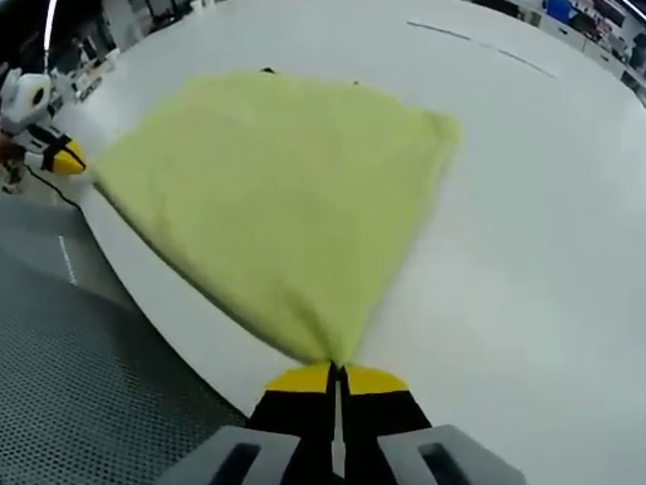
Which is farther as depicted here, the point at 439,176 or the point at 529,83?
the point at 529,83

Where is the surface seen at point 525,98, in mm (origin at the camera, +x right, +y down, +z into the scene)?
(238, -176, 213)

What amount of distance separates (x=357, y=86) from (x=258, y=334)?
0.779 feet

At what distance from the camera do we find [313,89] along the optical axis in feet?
0.767

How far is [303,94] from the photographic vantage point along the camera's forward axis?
9.05 inches

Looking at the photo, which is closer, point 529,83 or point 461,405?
point 461,405

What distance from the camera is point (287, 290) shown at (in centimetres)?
13.5

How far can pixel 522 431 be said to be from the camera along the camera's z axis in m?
0.084

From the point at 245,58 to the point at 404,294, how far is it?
0.398 metres

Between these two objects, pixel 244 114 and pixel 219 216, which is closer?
pixel 219 216

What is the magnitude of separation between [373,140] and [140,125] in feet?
1.047

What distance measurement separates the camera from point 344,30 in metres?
0.339

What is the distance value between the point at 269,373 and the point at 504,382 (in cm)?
12.4

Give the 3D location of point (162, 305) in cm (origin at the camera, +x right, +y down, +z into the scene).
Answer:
(-10.6, 4.1, 15.0)

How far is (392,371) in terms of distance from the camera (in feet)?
0.380

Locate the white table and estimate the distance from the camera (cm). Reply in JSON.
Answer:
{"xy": [547, 248], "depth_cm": 13.1}

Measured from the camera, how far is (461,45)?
291 millimetres

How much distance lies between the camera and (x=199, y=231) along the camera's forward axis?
0.535 feet
